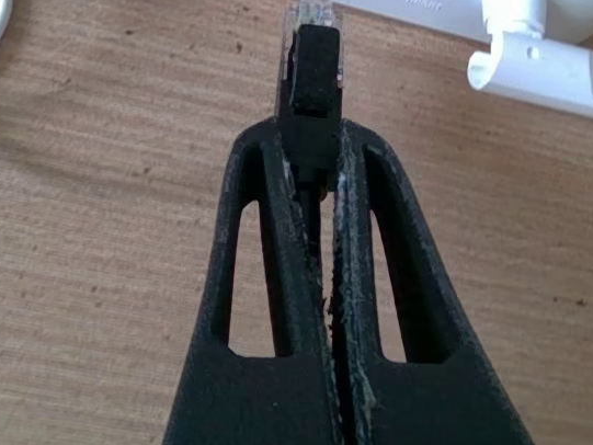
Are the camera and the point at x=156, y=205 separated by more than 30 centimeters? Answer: no
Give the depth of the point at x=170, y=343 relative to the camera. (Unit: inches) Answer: roughly 5.5 inches
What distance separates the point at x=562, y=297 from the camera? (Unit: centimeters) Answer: roughly 16.7 centimeters
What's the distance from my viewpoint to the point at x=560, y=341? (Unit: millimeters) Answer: roughly 163 millimeters
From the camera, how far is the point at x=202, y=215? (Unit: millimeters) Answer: roughly 147 millimeters
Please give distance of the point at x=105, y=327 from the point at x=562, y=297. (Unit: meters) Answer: roughly 0.101 meters
